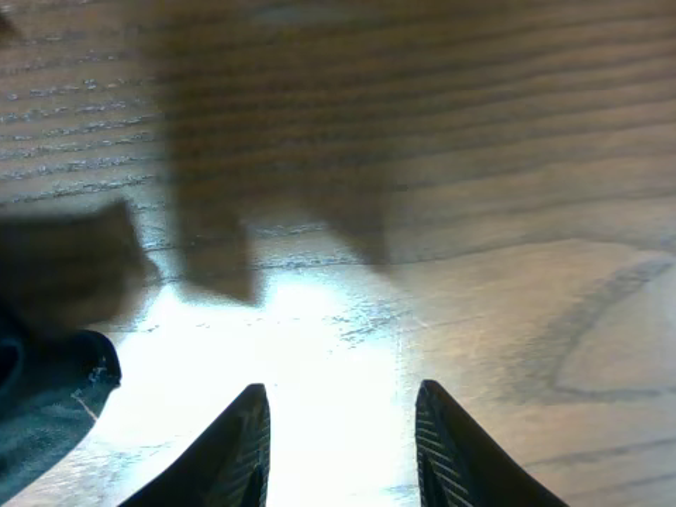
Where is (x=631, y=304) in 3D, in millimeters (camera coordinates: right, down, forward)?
(88, 15, 136)

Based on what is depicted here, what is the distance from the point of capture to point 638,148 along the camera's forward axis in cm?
11.9

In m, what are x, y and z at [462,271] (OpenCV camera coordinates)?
(0.034, 0.005, 0.123)

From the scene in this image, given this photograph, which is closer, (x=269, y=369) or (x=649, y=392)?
(x=269, y=369)

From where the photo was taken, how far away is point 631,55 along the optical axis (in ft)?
0.364

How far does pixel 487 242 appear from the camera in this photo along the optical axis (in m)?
0.122

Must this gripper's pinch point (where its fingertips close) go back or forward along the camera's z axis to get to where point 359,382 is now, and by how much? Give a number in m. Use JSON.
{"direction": "forward", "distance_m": 0.035}

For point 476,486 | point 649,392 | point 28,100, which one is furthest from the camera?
point 649,392

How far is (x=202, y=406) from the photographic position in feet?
0.409

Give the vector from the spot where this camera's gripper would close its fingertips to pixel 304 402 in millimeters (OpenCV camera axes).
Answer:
(-10, 7, 34)

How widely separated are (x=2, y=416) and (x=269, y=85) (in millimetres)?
93

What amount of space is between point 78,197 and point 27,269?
0.022m

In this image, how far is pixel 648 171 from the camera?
4.80 inches

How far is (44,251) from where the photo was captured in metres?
0.105

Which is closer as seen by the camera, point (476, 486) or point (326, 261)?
point (476, 486)

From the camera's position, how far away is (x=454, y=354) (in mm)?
131

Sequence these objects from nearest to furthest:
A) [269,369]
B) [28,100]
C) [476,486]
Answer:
[476,486] < [28,100] < [269,369]

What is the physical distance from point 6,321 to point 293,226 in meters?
0.072

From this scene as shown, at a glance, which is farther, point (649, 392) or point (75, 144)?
point (649, 392)

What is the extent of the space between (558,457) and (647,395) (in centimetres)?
3.5

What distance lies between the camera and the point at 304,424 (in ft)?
0.432

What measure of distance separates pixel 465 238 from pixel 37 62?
105 millimetres

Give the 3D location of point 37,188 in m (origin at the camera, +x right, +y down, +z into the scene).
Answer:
(-0.066, -0.014, 0.100)

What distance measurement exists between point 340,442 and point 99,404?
0.067 m

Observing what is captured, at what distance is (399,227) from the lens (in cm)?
11.6

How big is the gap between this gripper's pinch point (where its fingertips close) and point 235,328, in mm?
39

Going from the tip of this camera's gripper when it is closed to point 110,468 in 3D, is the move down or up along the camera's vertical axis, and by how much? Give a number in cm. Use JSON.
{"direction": "down", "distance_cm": 2.5}
